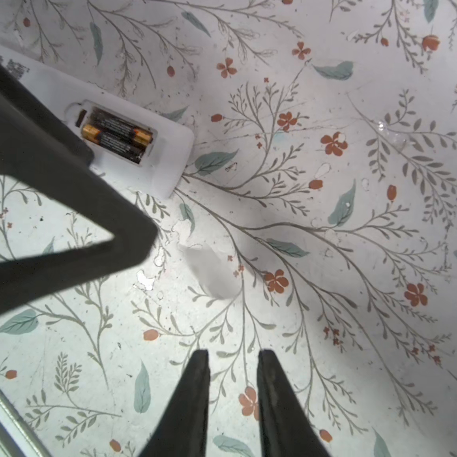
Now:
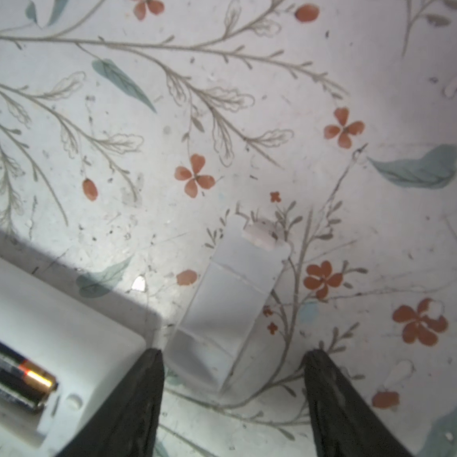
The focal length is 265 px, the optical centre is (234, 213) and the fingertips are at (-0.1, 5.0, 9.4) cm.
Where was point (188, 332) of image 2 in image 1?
[214, 146]
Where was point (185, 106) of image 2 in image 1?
[226, 35]
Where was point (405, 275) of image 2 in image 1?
[327, 120]
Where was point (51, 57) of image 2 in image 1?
[161, 8]
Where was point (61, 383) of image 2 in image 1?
[155, 135]
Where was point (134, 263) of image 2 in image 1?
[189, 109]
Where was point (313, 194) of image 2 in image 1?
[284, 79]
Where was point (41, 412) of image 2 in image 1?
[141, 157]
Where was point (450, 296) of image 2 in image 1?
[349, 131]
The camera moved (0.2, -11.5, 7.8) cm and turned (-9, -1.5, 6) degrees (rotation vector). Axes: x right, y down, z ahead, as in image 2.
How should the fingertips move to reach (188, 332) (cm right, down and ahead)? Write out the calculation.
In image 1: (214, 146)
Lens distortion: small
Corrected for the turn = (214, 146) rotated by (9, 1.5, -6) degrees = (211, 102)
Shift in y = 102 - 332 = -230 px
Pixels from centre = 102 - 213 = -111 px
Depth = (focal length * move down - pixels from centre * move ahead) / shift = (265 * (-11.5) - (-111) * 7.8) / (-230) = (-3047.5 - (-865.8)) / (-230) = -2181.7 / (-230) = 9.5 cm
Right of the camera: about -1.6 cm
Down from the camera: about 4.0 cm
Offset = (right, down, depth) - fingertips = (-1.6, 4.0, 9.5) - (-0.1, 5.0, 9.4) = (-1.5, -1.0, 0.1) cm
Between the fingers? maybe
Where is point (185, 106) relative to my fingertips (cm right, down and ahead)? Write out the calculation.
In image 1: (226, 35)
Lens distortion: small, but non-square pixels can throw off triangulation
Depth: about 9.7 cm
Right of the camera: about -1.8 cm
Down from the camera: about -3.7 cm
Offset = (right, down, depth) - fingertips = (-1.8, -3.7, 9.7) - (-0.1, 5.0, 9.4) = (-1.7, -8.7, 0.3) cm
Between the fingers? no
